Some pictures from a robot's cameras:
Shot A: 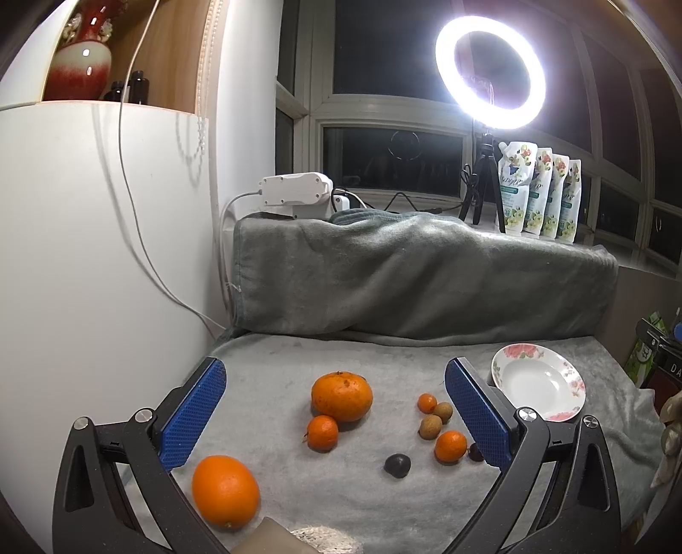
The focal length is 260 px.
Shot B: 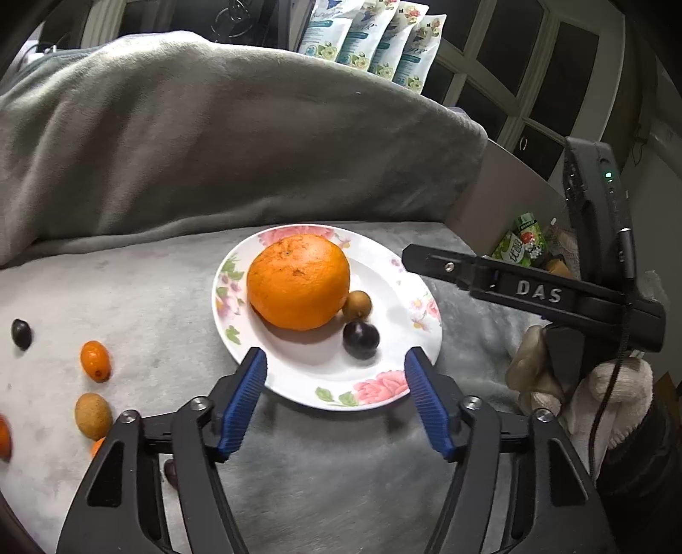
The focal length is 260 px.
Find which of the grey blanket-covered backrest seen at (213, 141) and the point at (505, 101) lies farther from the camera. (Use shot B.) The point at (505, 101).
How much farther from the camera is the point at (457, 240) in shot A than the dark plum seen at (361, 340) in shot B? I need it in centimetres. 19.9 centimeters.
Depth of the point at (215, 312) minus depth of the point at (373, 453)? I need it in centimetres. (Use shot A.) Approx. 19.0 centimeters.
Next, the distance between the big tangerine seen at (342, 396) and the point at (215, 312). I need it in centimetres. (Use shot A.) Approx. 29.0 centimeters.
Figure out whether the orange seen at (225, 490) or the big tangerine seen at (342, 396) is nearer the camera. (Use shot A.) The orange.
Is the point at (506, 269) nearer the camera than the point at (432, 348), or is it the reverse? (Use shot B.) The point at (506, 269).
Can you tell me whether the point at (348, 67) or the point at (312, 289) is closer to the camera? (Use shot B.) The point at (312, 289).
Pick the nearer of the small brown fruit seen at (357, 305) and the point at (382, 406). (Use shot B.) The point at (382, 406).
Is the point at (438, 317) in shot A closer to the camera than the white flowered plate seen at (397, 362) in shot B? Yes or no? No.
